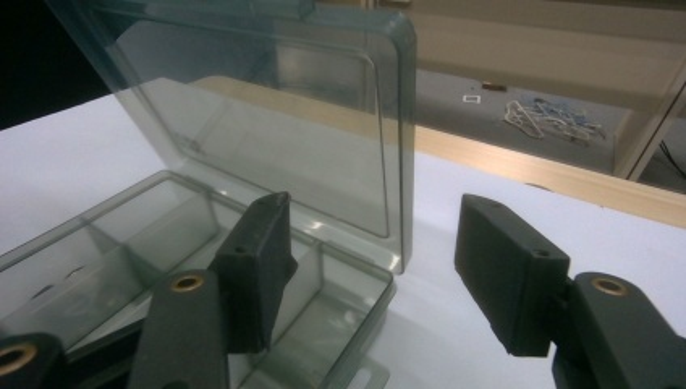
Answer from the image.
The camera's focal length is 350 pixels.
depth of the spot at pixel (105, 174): 33.5 cm
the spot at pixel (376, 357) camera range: 19.2 cm
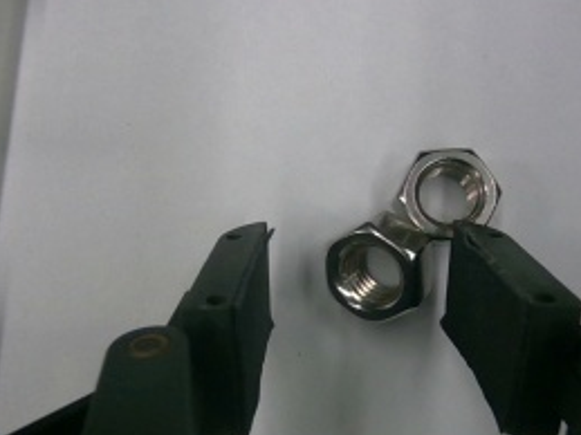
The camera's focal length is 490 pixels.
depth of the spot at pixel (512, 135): 11.6 cm
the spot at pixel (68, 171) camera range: 12.7 cm
